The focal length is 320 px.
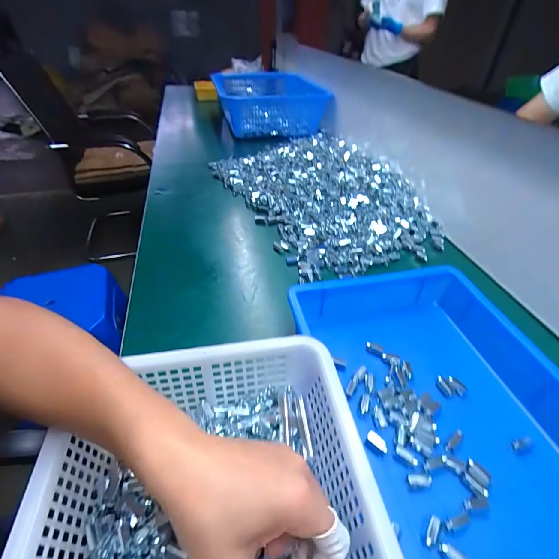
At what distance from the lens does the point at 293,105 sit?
1019 mm

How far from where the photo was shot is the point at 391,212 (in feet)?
2.106

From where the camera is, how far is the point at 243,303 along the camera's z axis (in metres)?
0.473

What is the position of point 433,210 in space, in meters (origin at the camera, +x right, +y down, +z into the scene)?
(0.325, -0.145, 0.671)

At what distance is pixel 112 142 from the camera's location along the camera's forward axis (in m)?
1.413

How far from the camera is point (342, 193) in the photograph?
0.682m

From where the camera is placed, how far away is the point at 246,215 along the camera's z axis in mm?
666

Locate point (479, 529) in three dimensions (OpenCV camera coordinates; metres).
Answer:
(0.170, 0.212, 0.269)

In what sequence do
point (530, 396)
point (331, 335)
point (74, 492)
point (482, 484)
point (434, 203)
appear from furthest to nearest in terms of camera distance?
point (434, 203), point (331, 335), point (530, 396), point (482, 484), point (74, 492)

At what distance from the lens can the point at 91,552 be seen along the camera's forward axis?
0.232 m

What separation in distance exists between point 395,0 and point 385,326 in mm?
1800

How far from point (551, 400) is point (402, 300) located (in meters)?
0.191

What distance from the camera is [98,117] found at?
181.9cm

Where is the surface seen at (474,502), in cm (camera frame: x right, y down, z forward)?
(17.1, 19.6, 27.9)

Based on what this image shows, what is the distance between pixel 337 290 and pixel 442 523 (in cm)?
25.3

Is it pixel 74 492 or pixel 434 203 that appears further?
pixel 434 203

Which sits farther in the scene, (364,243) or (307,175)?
(307,175)

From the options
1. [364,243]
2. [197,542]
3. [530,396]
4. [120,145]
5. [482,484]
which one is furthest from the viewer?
[120,145]

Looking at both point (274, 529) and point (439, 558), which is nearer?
point (274, 529)

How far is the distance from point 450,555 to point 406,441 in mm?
87

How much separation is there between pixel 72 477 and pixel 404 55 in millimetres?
2148

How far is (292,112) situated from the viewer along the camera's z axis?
1.043 m

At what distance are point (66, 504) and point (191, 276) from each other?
337 mm
